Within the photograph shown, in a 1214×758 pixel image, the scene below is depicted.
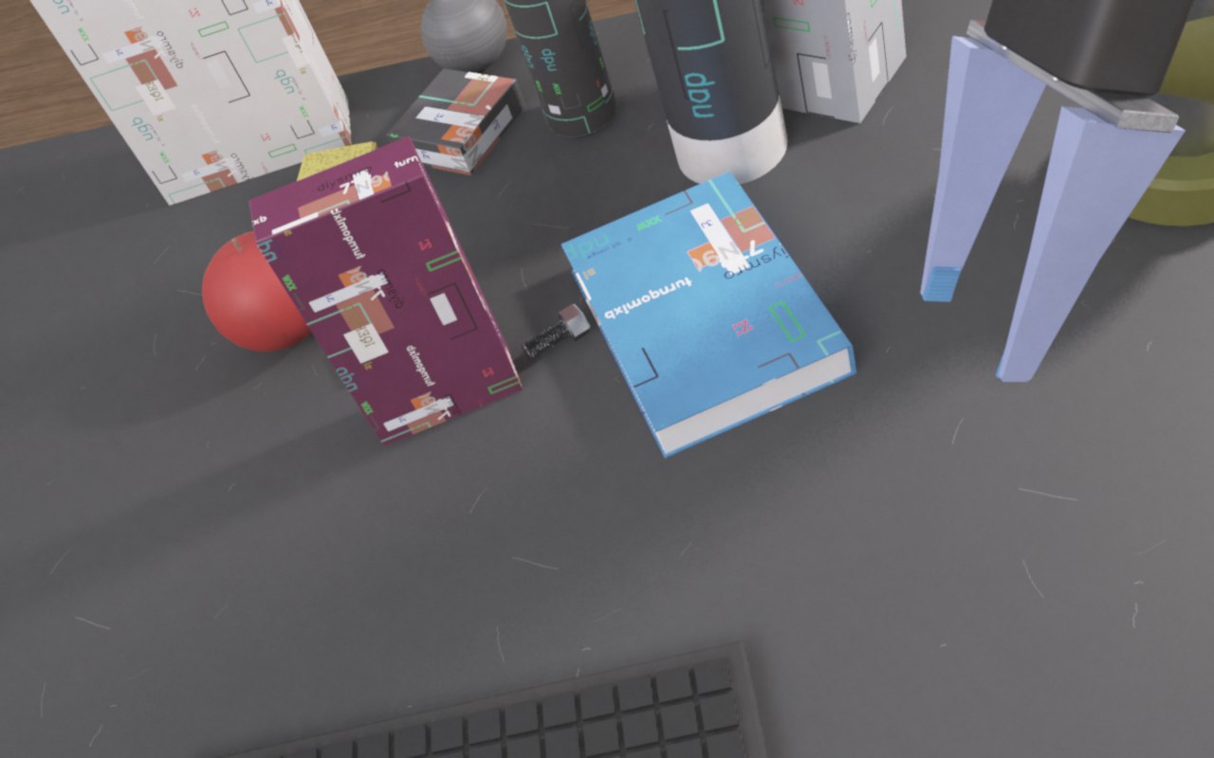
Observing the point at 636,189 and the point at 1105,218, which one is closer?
the point at 1105,218

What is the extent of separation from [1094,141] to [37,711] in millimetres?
623

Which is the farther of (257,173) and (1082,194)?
(257,173)

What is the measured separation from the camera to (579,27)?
33.83 inches

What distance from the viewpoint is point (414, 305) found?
2.319 ft

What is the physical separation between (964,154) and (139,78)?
648mm

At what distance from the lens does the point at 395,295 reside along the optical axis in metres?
0.698

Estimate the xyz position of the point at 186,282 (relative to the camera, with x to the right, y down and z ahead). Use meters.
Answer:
(-0.306, -0.070, 0.929)

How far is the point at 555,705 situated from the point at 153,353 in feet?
1.423

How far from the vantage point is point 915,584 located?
2.067ft

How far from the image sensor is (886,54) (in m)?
0.861

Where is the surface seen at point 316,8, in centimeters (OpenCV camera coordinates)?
(-66.0, -84.3, 289.6)

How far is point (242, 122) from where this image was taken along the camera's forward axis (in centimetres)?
95.4

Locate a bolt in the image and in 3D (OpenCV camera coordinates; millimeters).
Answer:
(559, 332), at (-29, -29, 785)

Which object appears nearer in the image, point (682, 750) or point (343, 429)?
point (682, 750)

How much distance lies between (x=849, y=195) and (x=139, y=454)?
487 mm

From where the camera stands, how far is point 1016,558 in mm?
625

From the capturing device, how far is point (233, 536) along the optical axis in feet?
2.495
